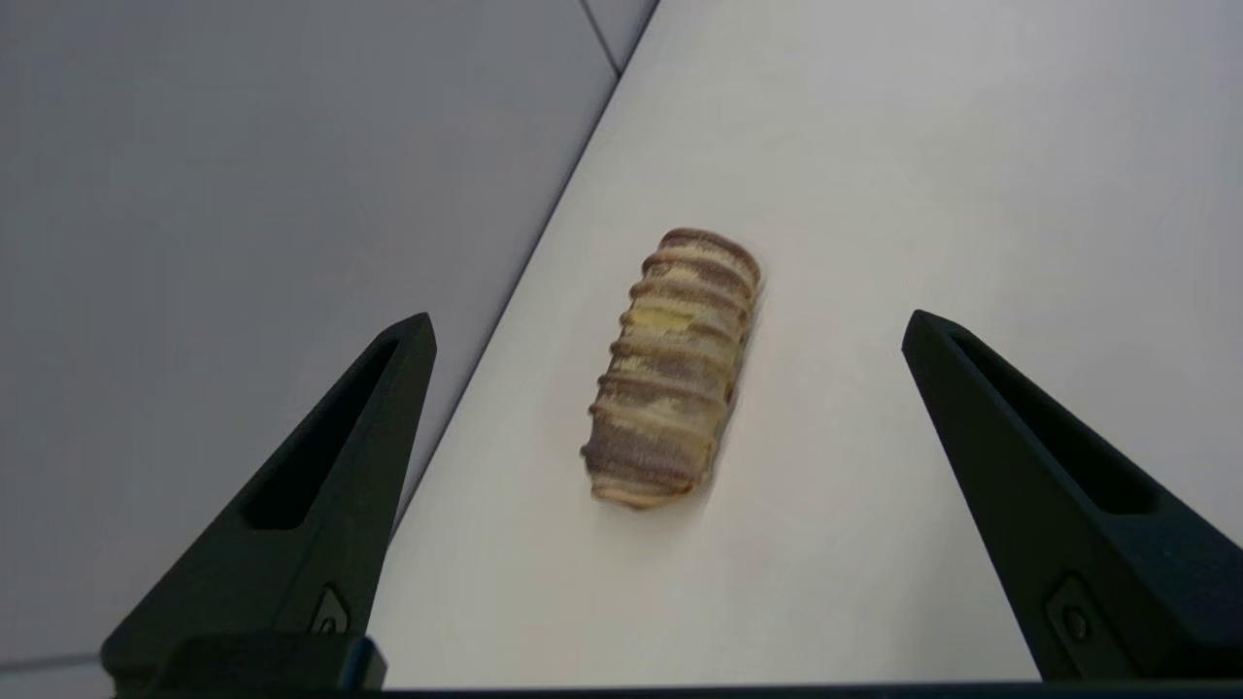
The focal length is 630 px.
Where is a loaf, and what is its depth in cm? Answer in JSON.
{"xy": [675, 369], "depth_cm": 30.4}
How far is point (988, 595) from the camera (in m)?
0.275
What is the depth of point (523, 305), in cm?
41.0
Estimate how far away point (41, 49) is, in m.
0.205
